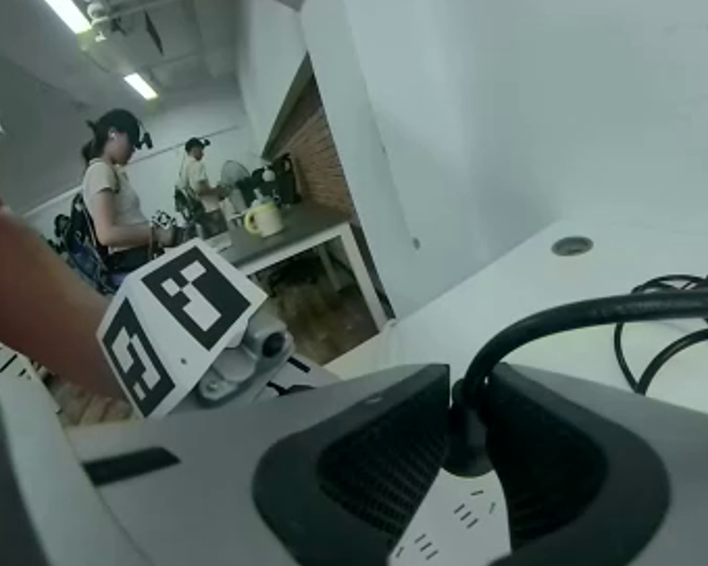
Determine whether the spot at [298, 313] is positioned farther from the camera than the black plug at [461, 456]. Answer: Yes.
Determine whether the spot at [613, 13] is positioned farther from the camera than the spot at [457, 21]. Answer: No.
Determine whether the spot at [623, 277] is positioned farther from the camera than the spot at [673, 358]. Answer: Yes.
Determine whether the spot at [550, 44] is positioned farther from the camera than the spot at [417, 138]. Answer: No.
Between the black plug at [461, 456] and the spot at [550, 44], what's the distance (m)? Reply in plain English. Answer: I get 0.554 metres.
